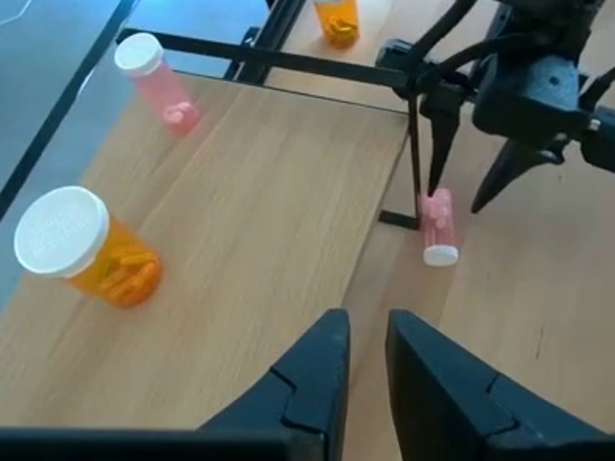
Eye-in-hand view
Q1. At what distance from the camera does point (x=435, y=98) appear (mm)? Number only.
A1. 349

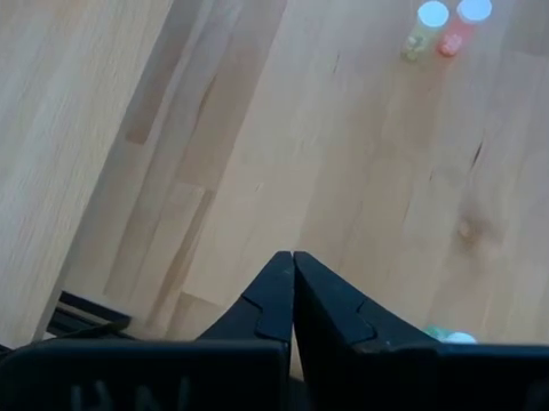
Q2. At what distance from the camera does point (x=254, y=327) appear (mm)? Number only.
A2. 64

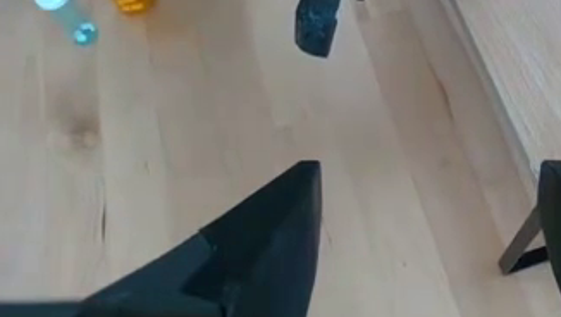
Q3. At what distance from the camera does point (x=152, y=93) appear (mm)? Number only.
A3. 508

